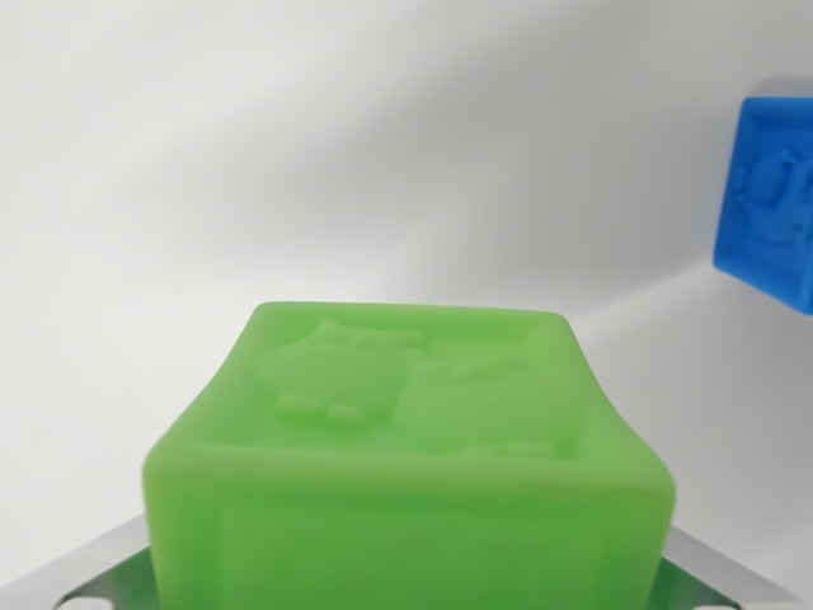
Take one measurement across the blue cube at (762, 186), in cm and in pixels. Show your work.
Physical span ≈ 5.9 cm
Endpoints: (762, 97), (762, 291)
Span in the image = 291 - 97 = 194 px
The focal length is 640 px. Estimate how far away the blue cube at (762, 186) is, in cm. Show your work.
Depth = focal length · physical span / span in the image = 640 · 5.9 / 194 = 19.5 cm
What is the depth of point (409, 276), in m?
0.213
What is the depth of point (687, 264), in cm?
21.1
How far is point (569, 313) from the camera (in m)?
0.216
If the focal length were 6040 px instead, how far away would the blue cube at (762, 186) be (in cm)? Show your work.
Depth = focal length · physical span / span in the image = 6040 · 5.9 / 194 = 183.7 cm
